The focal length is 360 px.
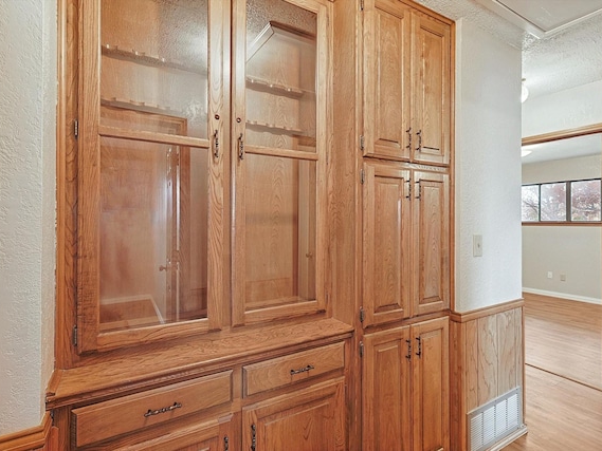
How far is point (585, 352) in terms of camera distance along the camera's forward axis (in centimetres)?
353

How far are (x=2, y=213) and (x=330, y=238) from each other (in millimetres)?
1190

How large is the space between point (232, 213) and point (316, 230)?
42 centimetres

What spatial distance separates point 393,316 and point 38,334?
4.49 feet

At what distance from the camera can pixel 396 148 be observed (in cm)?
172

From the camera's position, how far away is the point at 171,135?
4.32 feet

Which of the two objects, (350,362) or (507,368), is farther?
(507,368)

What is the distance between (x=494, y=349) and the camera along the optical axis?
6.84 feet

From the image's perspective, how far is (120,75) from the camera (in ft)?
4.19

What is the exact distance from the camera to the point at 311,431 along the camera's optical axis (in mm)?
1485

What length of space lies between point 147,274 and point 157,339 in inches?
9.4

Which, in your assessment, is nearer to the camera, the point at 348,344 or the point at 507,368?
the point at 348,344

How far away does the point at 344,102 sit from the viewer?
1638mm

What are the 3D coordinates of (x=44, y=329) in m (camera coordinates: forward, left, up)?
(0.94, 0.67, -0.27)

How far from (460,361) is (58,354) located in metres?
1.84

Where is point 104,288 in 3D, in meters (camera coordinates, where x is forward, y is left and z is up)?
(1.22, 0.67, -0.22)

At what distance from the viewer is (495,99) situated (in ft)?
6.85

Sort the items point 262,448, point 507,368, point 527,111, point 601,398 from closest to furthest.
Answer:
point 262,448
point 507,368
point 601,398
point 527,111

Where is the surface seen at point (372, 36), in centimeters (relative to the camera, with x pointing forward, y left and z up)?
(162, -33, 87)

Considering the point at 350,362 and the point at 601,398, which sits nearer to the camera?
the point at 350,362

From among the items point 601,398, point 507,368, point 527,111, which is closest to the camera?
point 507,368

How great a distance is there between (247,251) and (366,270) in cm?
54

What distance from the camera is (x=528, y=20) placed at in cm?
190
